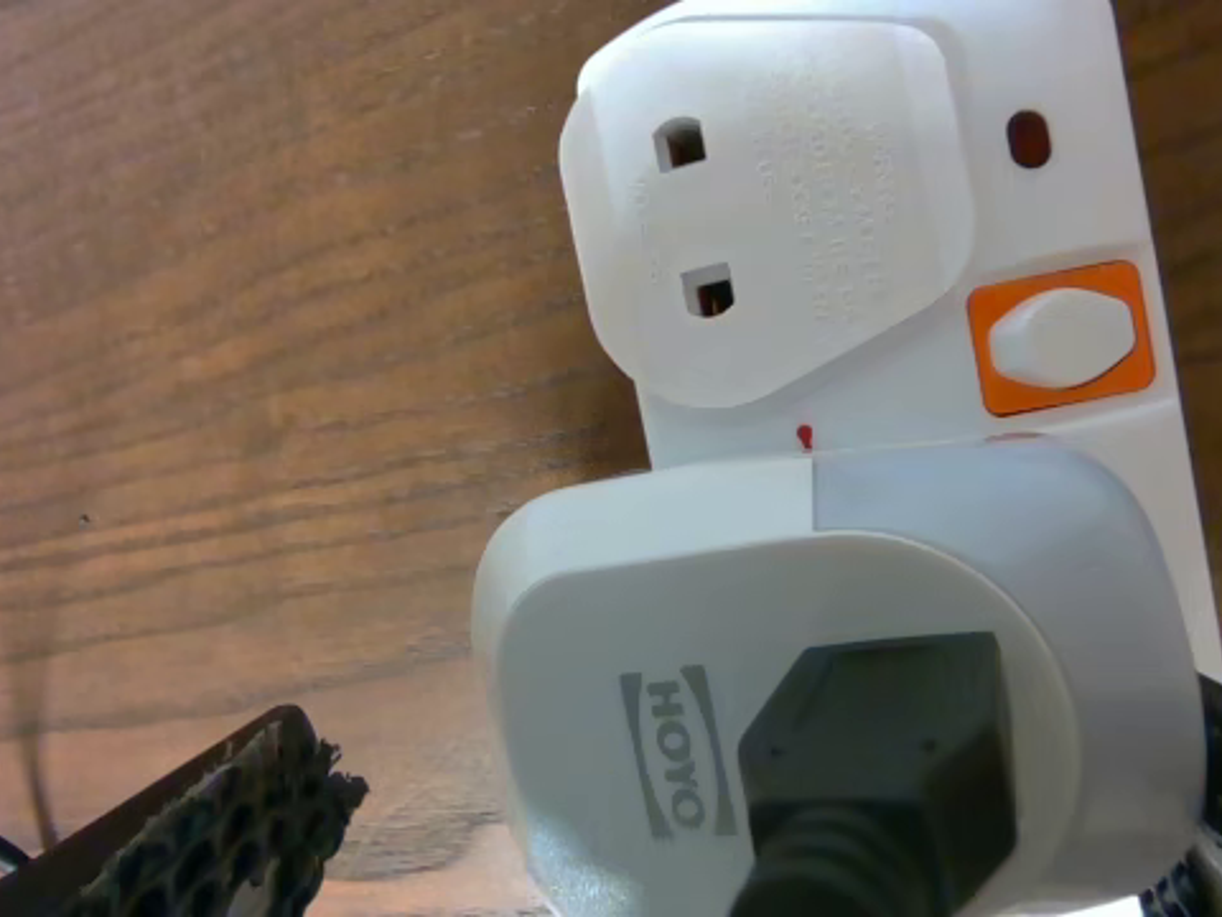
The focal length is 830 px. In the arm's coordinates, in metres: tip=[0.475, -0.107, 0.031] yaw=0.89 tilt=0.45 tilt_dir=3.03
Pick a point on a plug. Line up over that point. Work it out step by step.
Plug: pixel (767, 154)
Where the gripper would land: (680, 758)
Error right in the image ≈ 0.007 m
Error up in the image ≈ 0.070 m
Image right, in the arm's axes = (cos(yaw), sin(yaw)) = (cos(0.89), sin(0.89)) = (0.629, 0.777)
Image up, in the arm's axes = (-sin(yaw), cos(yaw)) = (-0.777, 0.629)
Move = error right × image right + error up × image up = 0.007 × (0.629, 0.777) + 0.070 × (-0.777, 0.629) = (-0.050, 0.049) m
Goal = tip + move = (0.475, -0.107) + (-0.050, 0.049) = (0.425, -0.058) m
Length of the move = √((-0.050)² + 0.049²) = 0.070 m
Lined up to begin with (within 0.02 m)? 0.070 ≥ 0.02, so no
